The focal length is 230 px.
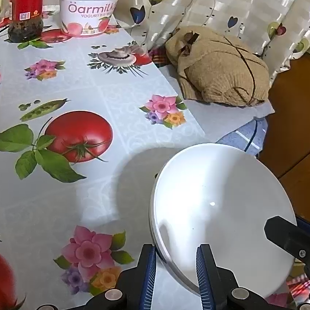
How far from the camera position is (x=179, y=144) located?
23.6 centimetres

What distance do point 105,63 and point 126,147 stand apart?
0.517ft

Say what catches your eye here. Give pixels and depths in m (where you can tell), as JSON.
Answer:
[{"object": "flowered tablecloth", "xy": [29, 96], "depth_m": 0.230}, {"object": "yogurt tub", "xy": [89, 9], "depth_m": 0.300}, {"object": "red-lidded jar", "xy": [26, 4]}, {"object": "white plate", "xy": [219, 212], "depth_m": 0.178}]

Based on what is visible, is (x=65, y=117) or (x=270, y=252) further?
(x=65, y=117)

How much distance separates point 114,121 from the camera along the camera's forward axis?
234 mm

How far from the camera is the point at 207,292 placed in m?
0.076

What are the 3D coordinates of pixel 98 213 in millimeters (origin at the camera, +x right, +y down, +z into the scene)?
(-45, 45, 171)

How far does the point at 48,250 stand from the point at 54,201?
40 mm

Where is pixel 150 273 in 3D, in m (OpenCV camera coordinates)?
(-0.003, 0.054, 0.093)

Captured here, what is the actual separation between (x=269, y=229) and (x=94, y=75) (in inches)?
10.41

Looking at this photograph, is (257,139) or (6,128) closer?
(6,128)

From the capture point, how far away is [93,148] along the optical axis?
8.15 inches

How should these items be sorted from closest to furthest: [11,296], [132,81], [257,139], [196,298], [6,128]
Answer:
[11,296]
[196,298]
[6,128]
[132,81]
[257,139]

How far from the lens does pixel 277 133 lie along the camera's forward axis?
821 millimetres

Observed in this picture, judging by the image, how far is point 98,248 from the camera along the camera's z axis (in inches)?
6.07

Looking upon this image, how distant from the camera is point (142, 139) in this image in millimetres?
229

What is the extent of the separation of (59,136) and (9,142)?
53 millimetres

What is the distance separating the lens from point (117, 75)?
289mm
